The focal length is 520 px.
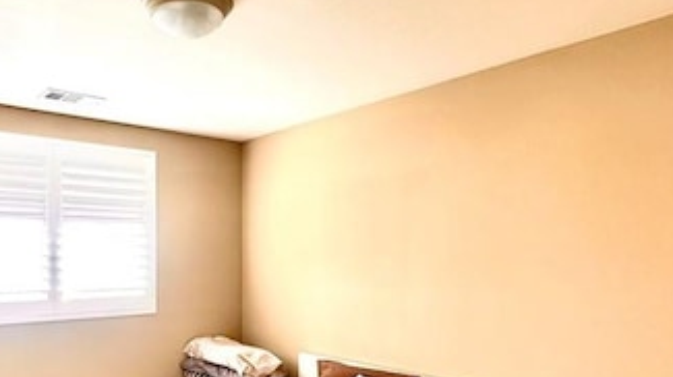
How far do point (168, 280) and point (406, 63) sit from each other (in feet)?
7.57

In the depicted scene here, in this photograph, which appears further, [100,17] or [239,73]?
[239,73]

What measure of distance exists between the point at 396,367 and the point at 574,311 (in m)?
1.07

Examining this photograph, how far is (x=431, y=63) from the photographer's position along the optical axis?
2942 millimetres

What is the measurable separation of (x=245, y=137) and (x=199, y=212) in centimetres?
74

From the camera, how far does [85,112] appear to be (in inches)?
132

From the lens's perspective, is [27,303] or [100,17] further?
[27,303]

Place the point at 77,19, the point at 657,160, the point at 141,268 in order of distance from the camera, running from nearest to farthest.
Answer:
1. the point at 77,19
2. the point at 657,160
3. the point at 141,268

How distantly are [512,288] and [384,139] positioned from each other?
1.20 meters

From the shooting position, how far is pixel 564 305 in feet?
8.93

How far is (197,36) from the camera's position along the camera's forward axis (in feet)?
6.88

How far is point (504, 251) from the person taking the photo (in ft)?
9.65

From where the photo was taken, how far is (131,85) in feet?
9.46

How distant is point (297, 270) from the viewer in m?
3.94

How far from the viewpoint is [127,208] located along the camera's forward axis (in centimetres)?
368

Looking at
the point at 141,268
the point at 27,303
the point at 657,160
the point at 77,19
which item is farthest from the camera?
the point at 141,268

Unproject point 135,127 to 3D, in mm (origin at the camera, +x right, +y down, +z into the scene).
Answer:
(-1517, -458, 3752)

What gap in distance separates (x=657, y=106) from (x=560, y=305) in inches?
37.0

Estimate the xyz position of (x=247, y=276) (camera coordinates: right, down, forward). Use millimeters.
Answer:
(-781, 752, 4313)

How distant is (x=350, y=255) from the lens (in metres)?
3.60

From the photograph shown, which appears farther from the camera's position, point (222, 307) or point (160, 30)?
point (222, 307)

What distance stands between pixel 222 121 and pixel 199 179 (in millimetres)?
610

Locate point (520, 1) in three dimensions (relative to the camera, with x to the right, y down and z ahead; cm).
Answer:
(66, -69, 232)
